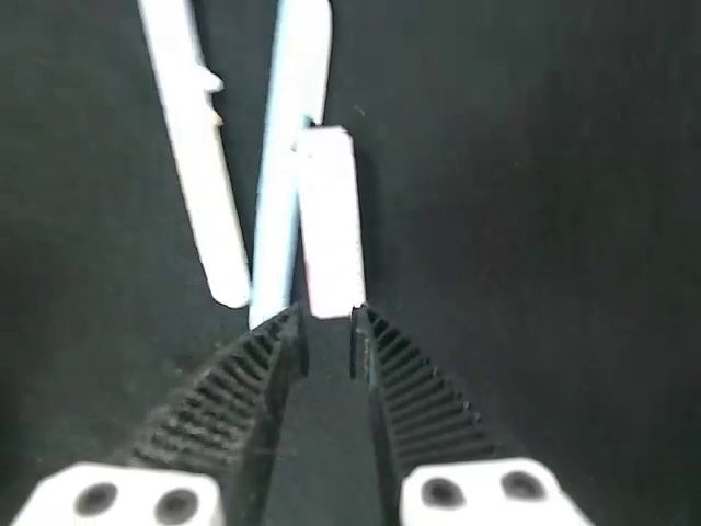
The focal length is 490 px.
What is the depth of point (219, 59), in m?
0.172
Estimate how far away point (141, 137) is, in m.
0.172
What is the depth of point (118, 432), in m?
0.175
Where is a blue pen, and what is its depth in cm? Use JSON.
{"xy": [286, 143], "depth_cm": 16.3}
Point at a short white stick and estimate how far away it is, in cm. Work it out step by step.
Position in the image: (331, 218)
Edge pixels: (322, 128), (339, 316)
Size in the image = sqrt((339 - 322)^2 + (316 - 128)^2) = 189 px
Real size: about 6.0 cm
Depth = focal length * real size / size in the image = 490 * 6.0 / 189 = 15.6 cm
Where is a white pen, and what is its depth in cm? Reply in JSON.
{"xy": [196, 164], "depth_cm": 16.5}
